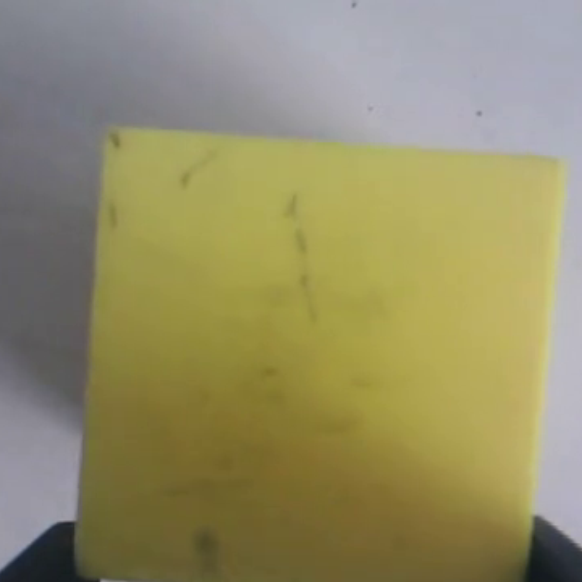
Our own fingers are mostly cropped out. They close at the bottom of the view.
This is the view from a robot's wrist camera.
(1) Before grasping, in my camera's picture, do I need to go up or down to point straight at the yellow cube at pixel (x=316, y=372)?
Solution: Shift up.
